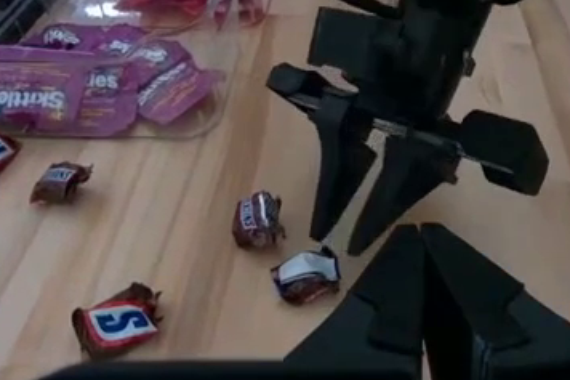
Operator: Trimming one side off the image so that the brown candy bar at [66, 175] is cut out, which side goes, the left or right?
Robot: left
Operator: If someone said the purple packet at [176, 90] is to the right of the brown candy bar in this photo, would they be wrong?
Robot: no
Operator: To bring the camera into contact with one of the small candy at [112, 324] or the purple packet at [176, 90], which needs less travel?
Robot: the small candy
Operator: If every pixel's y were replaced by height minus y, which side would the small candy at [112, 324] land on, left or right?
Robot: left
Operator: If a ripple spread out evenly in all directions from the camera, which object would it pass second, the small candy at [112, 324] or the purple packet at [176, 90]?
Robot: the purple packet
